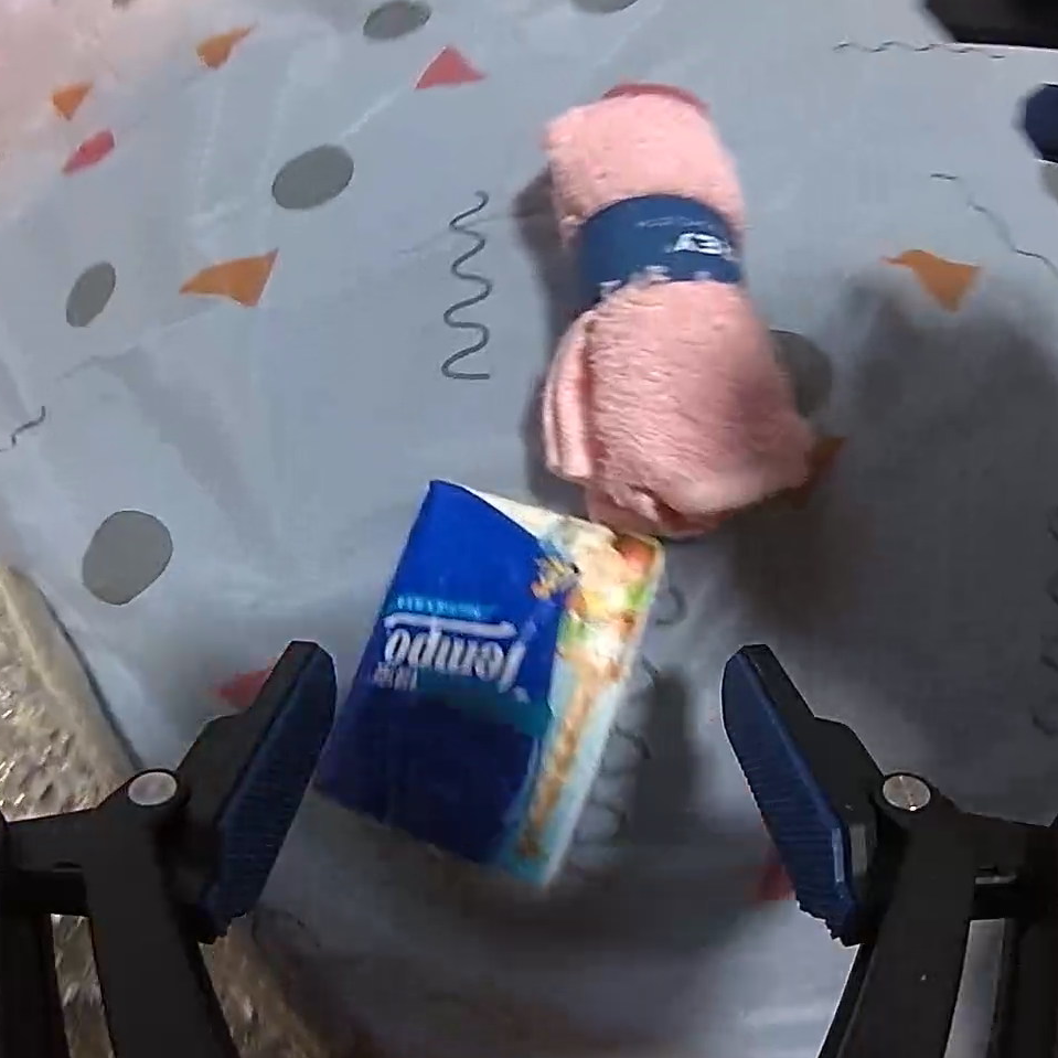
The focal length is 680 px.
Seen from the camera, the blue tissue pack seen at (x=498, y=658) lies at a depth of 5 in.
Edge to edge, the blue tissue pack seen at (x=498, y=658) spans 2 in.
